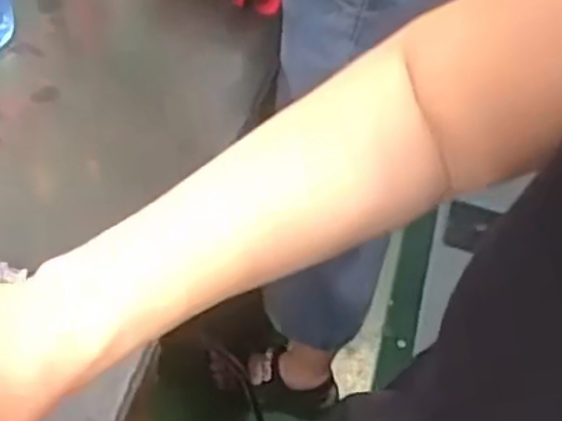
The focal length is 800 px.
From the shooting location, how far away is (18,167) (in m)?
0.703

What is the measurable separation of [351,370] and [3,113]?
88.8 centimetres

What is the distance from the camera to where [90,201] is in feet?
2.325

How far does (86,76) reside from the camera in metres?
0.780

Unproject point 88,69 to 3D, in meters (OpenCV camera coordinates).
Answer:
(-0.193, -0.143, 0.788)

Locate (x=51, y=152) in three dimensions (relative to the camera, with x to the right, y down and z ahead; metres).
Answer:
(-0.212, -0.055, 0.718)

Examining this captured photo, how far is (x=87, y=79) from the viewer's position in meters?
0.780

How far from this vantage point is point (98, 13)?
819mm

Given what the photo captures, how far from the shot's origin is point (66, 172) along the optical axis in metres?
0.712

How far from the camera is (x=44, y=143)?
72.0cm

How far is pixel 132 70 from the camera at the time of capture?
2.626 feet

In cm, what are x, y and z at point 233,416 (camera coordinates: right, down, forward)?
(-7.8, 33.3, 128.7)

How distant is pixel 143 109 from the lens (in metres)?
0.784
